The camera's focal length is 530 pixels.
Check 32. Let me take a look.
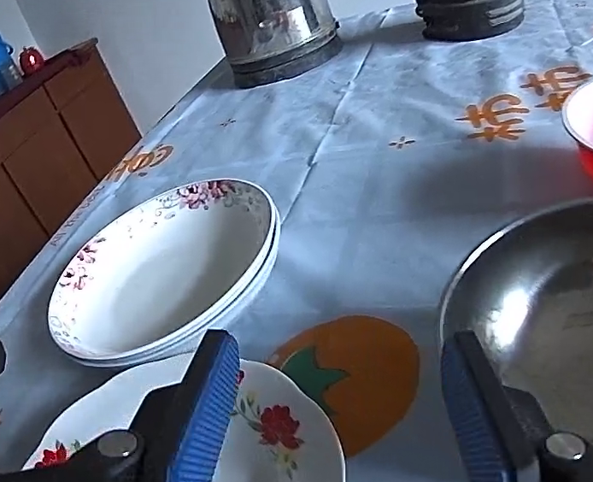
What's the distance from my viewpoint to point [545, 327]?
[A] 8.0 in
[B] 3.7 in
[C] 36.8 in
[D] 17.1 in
A
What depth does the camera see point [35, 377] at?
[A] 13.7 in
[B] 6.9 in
A
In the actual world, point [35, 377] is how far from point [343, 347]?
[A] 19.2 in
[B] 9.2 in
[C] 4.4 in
B
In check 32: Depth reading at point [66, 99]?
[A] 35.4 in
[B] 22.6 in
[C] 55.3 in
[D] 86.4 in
D
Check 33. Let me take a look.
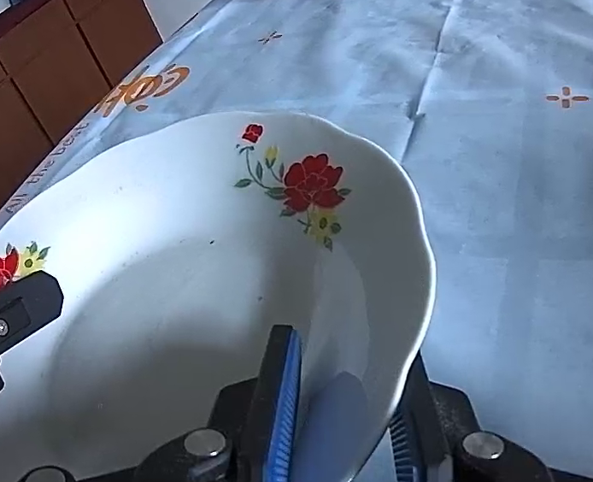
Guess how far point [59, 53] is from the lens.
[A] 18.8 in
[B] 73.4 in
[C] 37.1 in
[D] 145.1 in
B
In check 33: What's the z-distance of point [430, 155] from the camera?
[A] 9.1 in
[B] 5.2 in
A
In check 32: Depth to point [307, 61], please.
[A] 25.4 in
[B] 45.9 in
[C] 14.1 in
A
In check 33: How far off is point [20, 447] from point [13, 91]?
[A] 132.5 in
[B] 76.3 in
B
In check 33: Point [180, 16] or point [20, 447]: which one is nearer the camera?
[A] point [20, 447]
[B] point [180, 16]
A
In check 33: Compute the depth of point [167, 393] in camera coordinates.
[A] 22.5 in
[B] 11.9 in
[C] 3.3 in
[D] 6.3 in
D
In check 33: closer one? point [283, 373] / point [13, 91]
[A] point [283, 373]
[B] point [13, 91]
A
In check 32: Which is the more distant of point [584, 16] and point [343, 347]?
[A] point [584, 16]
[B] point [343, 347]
A
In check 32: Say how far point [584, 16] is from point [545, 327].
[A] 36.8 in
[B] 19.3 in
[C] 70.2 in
B
